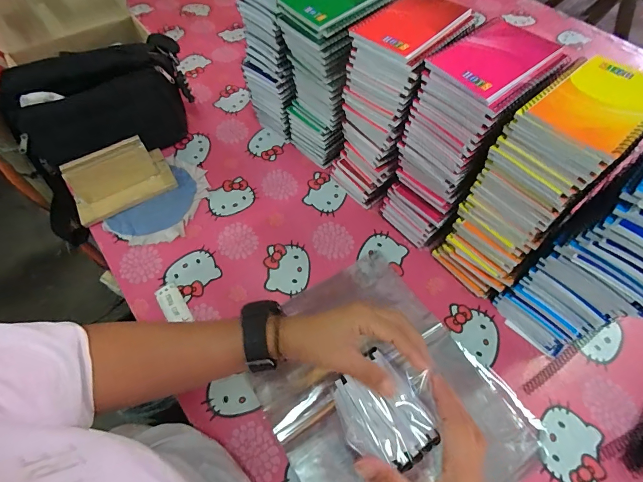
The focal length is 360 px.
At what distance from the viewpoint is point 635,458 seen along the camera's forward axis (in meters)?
0.428

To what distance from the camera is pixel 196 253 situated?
56.6 cm

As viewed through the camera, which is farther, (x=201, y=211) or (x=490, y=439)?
(x=201, y=211)

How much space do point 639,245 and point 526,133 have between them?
0.133 m

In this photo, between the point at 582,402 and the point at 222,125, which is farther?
the point at 222,125

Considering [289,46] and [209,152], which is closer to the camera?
[289,46]

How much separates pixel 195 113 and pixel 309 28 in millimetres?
388

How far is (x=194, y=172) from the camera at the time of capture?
64.3 centimetres

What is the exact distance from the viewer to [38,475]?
0.181 m

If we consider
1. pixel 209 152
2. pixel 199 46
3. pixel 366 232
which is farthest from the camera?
pixel 199 46

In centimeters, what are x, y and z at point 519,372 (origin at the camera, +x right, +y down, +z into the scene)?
(25.7, 17.0, 47.7)

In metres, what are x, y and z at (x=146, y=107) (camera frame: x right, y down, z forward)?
(-0.311, -0.238, 0.623)

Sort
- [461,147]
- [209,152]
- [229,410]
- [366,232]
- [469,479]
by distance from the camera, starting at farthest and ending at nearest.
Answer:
[209,152] > [366,232] > [229,410] > [461,147] > [469,479]

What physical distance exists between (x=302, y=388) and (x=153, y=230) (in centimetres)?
35.2

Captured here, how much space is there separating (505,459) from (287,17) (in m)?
0.595

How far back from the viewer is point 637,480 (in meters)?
0.418

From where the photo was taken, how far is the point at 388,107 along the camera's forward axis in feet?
1.463

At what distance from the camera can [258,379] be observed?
481mm

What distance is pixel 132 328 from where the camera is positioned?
1.114ft

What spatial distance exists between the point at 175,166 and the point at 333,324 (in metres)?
0.477

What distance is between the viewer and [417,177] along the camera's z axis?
0.489m

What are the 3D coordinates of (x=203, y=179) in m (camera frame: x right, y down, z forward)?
(-0.212, -0.111, 0.634)

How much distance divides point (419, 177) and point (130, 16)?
0.781m
